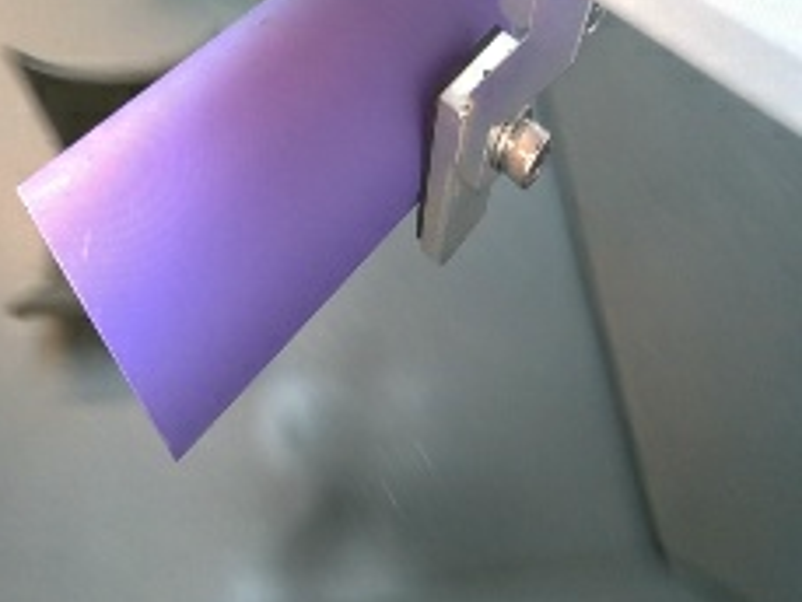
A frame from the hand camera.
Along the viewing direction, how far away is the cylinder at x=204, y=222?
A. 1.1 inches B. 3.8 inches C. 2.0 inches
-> B
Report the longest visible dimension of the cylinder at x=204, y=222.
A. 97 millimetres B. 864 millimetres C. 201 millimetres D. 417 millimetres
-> A
